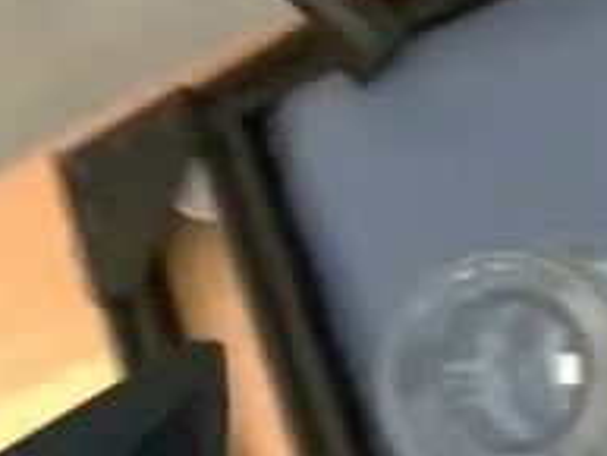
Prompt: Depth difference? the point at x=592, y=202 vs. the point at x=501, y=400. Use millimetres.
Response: 101 mm.

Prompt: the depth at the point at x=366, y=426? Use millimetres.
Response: 343 mm.

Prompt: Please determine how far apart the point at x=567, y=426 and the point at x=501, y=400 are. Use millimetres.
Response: 16 mm.

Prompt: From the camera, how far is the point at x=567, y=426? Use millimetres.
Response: 207 mm.

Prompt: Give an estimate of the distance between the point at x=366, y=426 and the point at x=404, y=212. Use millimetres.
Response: 73 mm.

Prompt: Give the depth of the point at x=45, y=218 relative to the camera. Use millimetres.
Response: 416 mm.

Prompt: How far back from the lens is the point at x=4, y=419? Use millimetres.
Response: 415 mm.

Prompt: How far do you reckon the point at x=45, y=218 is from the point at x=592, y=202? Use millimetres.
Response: 217 mm.

